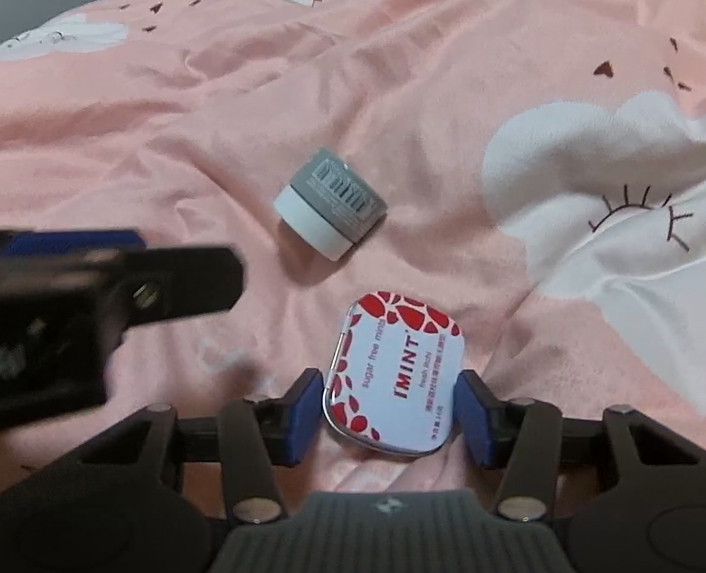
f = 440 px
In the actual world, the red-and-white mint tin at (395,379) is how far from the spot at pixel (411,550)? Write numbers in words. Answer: Nine centimetres
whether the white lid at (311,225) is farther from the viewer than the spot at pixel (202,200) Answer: No
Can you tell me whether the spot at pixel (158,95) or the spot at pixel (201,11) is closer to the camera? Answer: The spot at pixel (158,95)
